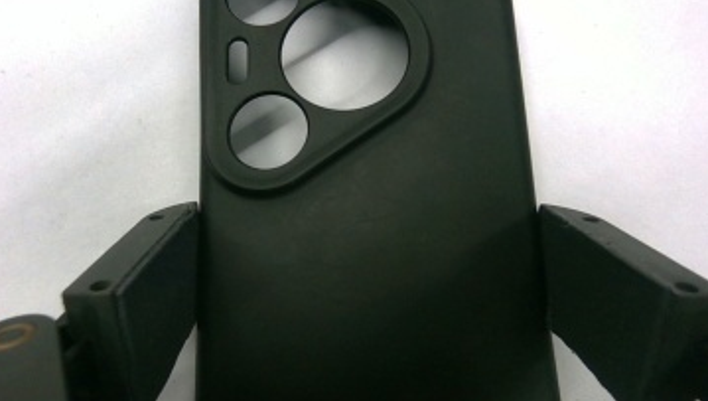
How much distance separates the camera from the surface at (x=135, y=245) (centimeters)? Format: JSON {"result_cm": 7.0}
Need depth of the surface at (x=484, y=131) from the camera. [centimeters] Format: JSON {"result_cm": 9.3}
i need the depth for the surface at (x=667, y=240)
[centimeters] Format: JSON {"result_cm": 10.6}
How much is the distance from the surface at (x=426, y=26) to the surface at (x=667, y=240) (centimeters)? Format: JSON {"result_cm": 7.7}
Tell me the distance between the surface at (x=484, y=131) and the surface at (x=135, y=245). [centimeters] Format: JSON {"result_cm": 7.2}
Can you tell how far the surface at (x=241, y=346) is from the camera (centimeters)? Format: JSON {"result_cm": 8.4}
Distance of the surface at (x=651, y=216) from camera < 24 cm? Format: JSON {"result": true}
